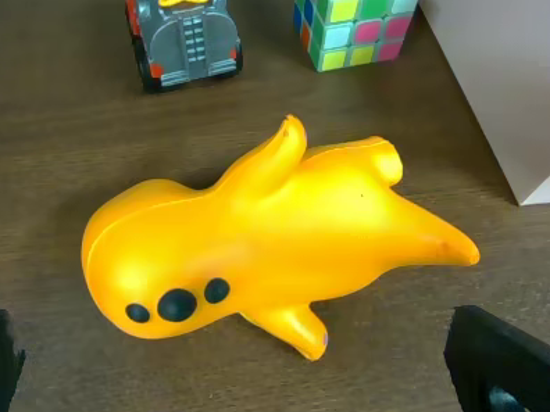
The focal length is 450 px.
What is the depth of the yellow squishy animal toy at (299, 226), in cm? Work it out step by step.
Real size ≈ 12.5 cm
Edges: (125, 332), (401, 165)
Apparent size = √((401 − 125)² + (332 − 165)²) = 323 px
Depth = focal length × real size ÷ apparent size = 450 × 12.5 ÷ 323 = 17.4 cm
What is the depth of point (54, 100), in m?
0.29
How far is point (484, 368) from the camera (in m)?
0.08
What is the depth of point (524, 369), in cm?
7.1
